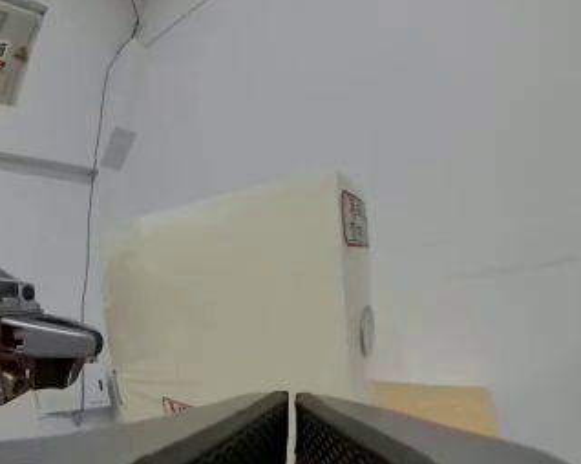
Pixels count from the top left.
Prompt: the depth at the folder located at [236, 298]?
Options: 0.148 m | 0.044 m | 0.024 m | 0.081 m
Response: 0.148 m

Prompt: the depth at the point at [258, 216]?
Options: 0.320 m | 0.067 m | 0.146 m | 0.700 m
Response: 0.146 m

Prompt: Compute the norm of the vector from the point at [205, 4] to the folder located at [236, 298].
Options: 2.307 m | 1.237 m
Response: 1.237 m

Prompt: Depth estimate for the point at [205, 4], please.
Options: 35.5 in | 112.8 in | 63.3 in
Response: 35.5 in

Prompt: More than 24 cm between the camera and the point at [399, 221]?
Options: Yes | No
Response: Yes

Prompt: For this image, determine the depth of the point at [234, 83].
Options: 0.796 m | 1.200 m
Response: 0.796 m

